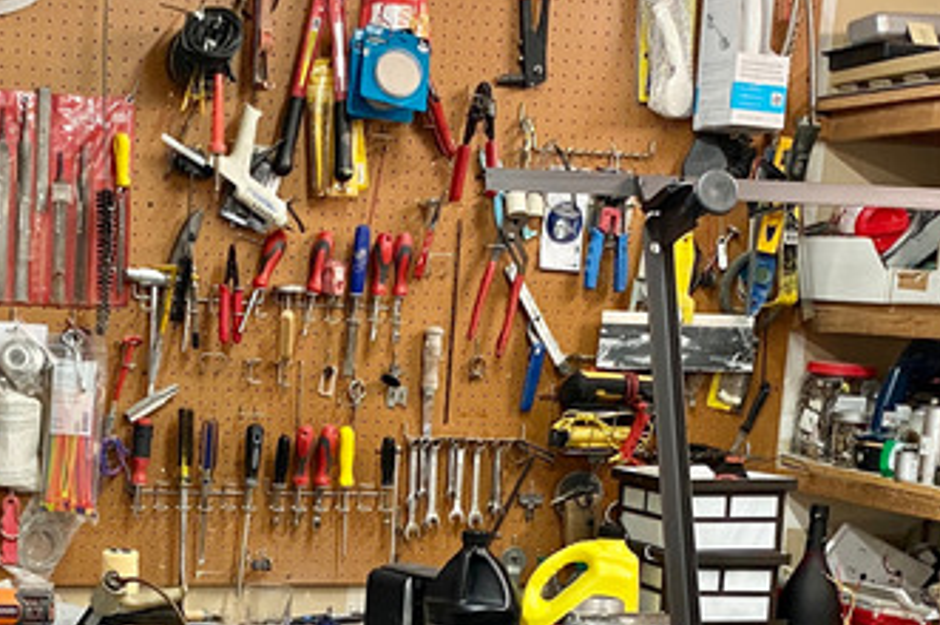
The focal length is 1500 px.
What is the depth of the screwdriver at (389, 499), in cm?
276.6
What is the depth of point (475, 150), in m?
2.727
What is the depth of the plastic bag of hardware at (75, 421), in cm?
260.7
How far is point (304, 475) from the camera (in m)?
2.701
